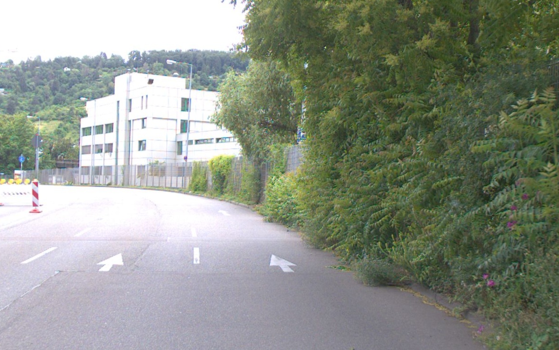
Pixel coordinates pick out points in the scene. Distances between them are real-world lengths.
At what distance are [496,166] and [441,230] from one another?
3.79ft

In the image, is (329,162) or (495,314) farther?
(329,162)

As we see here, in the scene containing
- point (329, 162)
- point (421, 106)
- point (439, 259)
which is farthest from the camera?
point (329, 162)

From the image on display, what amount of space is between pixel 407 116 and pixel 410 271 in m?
2.18

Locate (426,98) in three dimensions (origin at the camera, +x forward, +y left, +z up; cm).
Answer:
(1076, -207, 102)

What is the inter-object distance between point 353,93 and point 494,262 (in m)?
5.97

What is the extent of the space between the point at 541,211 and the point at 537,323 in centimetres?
111

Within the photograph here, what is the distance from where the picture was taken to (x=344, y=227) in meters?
13.3

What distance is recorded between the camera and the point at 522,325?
708cm

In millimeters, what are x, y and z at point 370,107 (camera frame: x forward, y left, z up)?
(12444, -1479, 1051)

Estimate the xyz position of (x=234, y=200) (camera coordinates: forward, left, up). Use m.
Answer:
(45.65, 2.70, -1.46)

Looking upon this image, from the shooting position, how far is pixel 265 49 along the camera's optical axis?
16.1 meters

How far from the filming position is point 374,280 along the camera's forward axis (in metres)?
11.2

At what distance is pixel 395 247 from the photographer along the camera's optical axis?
11923 millimetres

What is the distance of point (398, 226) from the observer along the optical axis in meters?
11.8

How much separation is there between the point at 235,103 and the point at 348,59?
22.7 meters

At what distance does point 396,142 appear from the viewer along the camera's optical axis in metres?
11.7

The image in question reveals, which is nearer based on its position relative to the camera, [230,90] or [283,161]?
[283,161]

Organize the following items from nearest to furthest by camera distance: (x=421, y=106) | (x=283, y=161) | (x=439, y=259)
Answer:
(x=439, y=259)
(x=421, y=106)
(x=283, y=161)

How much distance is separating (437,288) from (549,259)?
11.0ft

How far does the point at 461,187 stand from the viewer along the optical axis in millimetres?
9129

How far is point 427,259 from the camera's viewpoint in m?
9.53

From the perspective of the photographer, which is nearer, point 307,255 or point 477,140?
point 477,140
